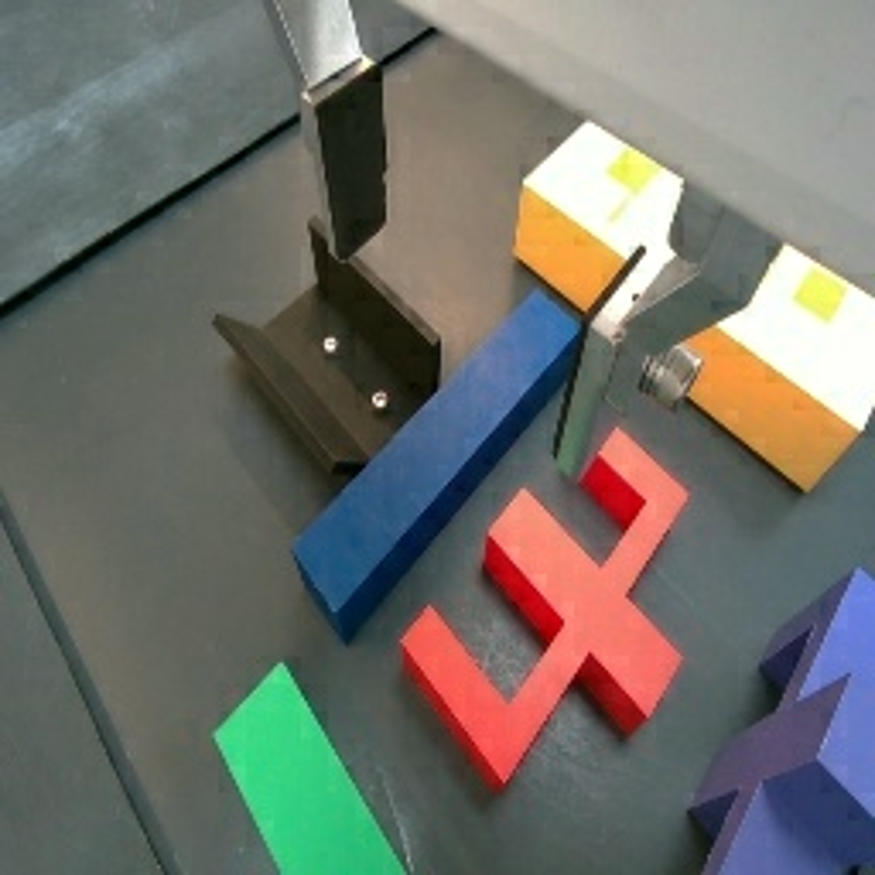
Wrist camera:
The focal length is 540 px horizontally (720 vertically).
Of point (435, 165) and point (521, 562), point (435, 165) is lower.
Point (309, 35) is 214mm above the table.
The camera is 285mm above the table.
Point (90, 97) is 20mm above the table.
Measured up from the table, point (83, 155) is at 20mm.
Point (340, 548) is 37mm above the table.
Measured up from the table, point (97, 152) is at 20mm.
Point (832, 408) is 53mm above the table.
